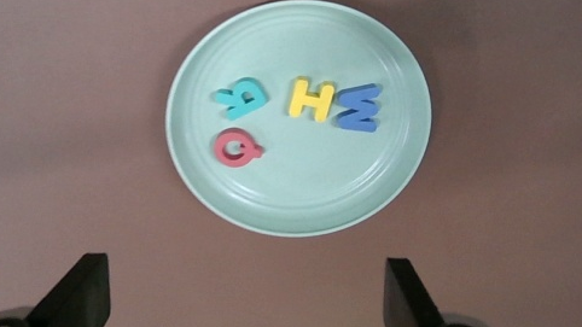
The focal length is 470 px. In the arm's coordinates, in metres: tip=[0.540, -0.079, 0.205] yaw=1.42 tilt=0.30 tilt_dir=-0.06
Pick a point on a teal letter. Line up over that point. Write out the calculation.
Teal letter: at (240, 97)
Going straight down, the gripper lands at: (255, 83)
Gap right in the image ≈ -0.012 m
Gap up in the image ≈ -0.011 m
Image right, in the arm's axes = (cos(yaw), sin(yaw)) = (cos(1.42), sin(1.42)) = (0.150, 0.989)
Image up, in the arm's axes = (-sin(yaw), cos(yaw)) = (-0.989, 0.150)
Move = gap right * image right + gap up * image up = -0.012 * (0.150, 0.989) + (-0.011) * (-0.989, 0.150) = (0.009, -0.014) m
Goal = tip + move = (0.540, -0.079) + (0.009, -0.014) = (0.549, -0.093) m
Length of the move = sqrt(0.009^2 + (-0.014)^2) = 0.017 m
Lined up to begin with (within 0.02 m)? 0.017 < 0.02, so yes
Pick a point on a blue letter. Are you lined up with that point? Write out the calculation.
Blue letter: at (359, 107)
Going straight down, the gripper lands at: (255, 83)
Gap right in the image ≈ 0.079 m
Gap up in the image ≈ -0.023 m
Image right, in the arm's axes = (cos(yaw), sin(yaw)) = (cos(1.42), sin(1.42)) = (0.150, 0.989)
Image up, in the arm's axes = (-sin(yaw), cos(yaw)) = (-0.989, 0.150)
Move = gap right * image right + gap up * image up = 0.079 * (0.150, 0.989) + (-0.023) * (-0.989, 0.150) = (0.035, 0.075) m
Goal = tip + move = (0.540, -0.079) + (0.035, 0.075) = (0.575, -0.004) m
Length of the move = sqrt(0.035^2 + 0.075^2) = 0.083 m
Lined up (within 0.02 m)? 0.083 >= 0.02, so no
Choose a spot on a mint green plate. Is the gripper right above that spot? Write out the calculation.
Mint green plate: at (300, 192)
Going straight down, the gripper lands at: (255, 83)
Gap right in the image ≈ 0.034 m
Gap up in the image ≈ -0.103 m
Image right, in the arm's axes = (cos(yaw), sin(yaw)) = (cos(1.42), sin(1.42)) = (0.150, 0.989)
Image up, in the arm's axes = (-sin(yaw), cos(yaw)) = (-0.989, 0.150)
Move = gap right * image right + gap up * image up = 0.034 * (0.150, 0.989) + (-0.103) * (-0.989, 0.150) = (0.107, 0.018) m
Goal = tip + move = (0.540, -0.079) + (0.107, 0.018) = (0.647, -0.061) m
Length of the move = sqrt(0.107^2 + 0.018^2) = 0.109 m
Lined up (within 0.02 m)? 0.109 >= 0.02, so no
